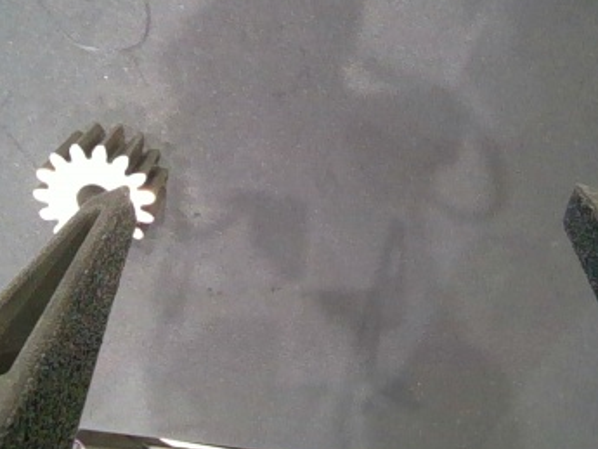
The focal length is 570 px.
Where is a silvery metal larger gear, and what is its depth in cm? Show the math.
Pixel: (96, 165)
Edges: (36, 175), (163, 185)
Span in the image = sqrt((163 - 36)^2 + (185 - 175)^2) = 127 px
Actual span: about 5.2 cm
Distance from the camera = focal length * actual span / span in the image = 570 * 5.2 / 127 = 23.3 cm
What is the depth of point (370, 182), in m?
0.27
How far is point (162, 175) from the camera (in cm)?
26.0
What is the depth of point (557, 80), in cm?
25.0
